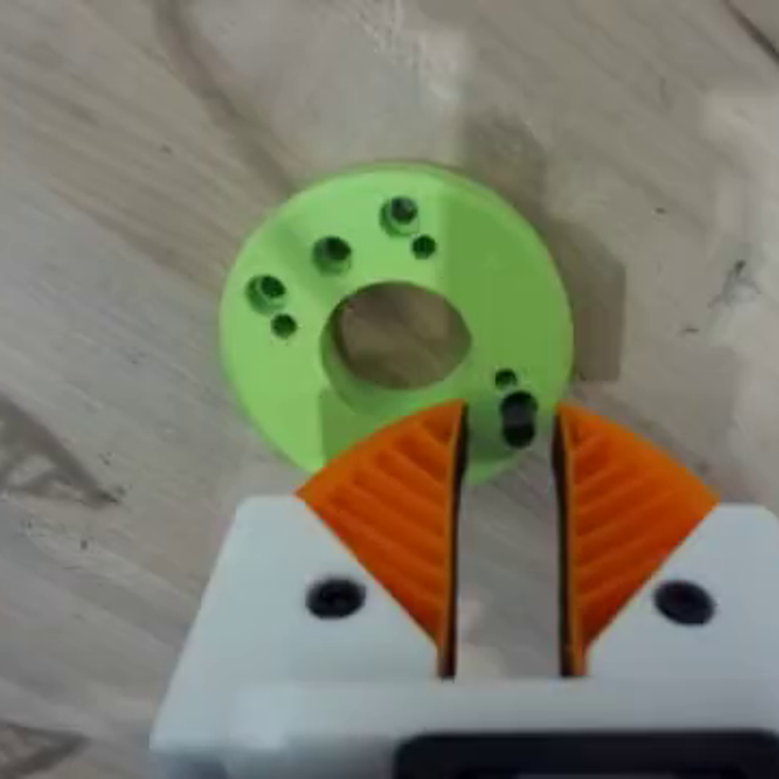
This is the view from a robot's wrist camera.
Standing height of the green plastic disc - 55 mm
